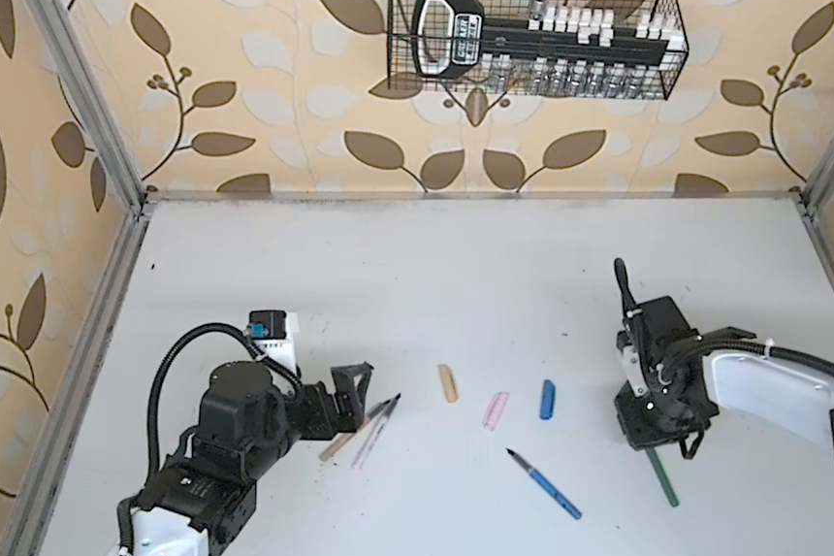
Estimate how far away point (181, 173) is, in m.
1.231
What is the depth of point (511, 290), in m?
1.082
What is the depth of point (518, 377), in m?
1.004
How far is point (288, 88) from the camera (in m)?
1.097
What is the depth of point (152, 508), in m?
0.583
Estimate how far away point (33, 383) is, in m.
0.983
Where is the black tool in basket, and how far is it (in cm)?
(453, 31), 84.5 cm
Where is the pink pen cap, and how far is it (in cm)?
(497, 406), 96.6 cm
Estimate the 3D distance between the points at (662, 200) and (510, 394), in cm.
48.4
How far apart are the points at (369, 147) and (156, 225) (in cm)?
38.6
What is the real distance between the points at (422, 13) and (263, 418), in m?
0.487
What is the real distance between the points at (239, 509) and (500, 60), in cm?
58.5
